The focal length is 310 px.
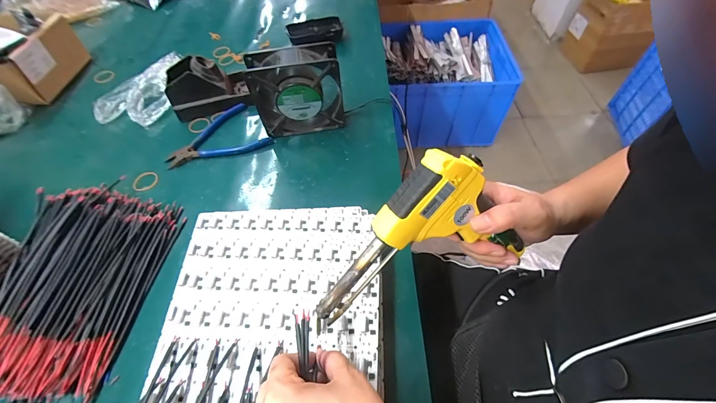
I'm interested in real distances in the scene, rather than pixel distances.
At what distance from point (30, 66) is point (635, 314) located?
839 millimetres

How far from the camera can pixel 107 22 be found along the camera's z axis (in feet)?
2.568

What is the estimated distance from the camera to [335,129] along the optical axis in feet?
1.595

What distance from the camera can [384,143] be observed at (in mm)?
463

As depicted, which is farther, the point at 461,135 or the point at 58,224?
the point at 461,135

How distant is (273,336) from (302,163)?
24.8cm

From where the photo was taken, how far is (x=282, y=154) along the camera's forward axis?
470 millimetres

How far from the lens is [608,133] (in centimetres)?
165.6

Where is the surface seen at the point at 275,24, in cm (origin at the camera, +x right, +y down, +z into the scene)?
(-18.3, -39.1, 69.1)

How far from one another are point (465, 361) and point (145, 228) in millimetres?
415

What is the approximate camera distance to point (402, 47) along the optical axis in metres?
1.643

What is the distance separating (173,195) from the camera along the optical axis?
1.391ft

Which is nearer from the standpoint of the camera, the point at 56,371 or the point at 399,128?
the point at 56,371

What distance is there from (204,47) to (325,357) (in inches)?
26.49

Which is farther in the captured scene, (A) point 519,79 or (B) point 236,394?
(A) point 519,79

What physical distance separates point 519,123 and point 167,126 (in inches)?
66.00

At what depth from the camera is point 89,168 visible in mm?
489

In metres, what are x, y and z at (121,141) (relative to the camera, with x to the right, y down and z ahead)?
(-0.398, -0.101, 0.526)

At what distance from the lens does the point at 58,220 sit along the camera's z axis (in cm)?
38.4

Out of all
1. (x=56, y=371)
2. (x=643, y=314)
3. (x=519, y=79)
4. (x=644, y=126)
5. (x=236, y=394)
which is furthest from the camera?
(x=644, y=126)

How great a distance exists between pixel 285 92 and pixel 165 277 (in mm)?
272

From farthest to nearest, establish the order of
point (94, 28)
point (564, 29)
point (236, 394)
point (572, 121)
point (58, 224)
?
point (564, 29)
point (572, 121)
point (94, 28)
point (58, 224)
point (236, 394)

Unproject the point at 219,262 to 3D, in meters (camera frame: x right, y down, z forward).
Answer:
(-0.148, 0.065, 0.332)
